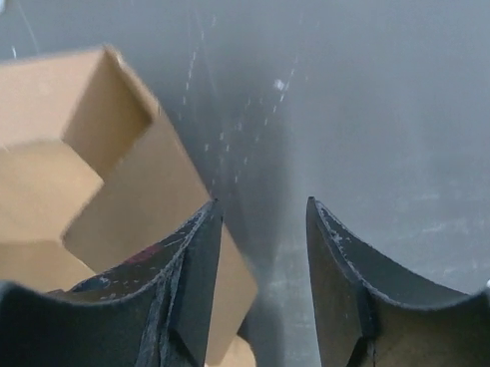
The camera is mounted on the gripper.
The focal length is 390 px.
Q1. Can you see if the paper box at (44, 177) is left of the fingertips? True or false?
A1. true

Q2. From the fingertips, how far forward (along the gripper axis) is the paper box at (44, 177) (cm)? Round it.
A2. 9 cm

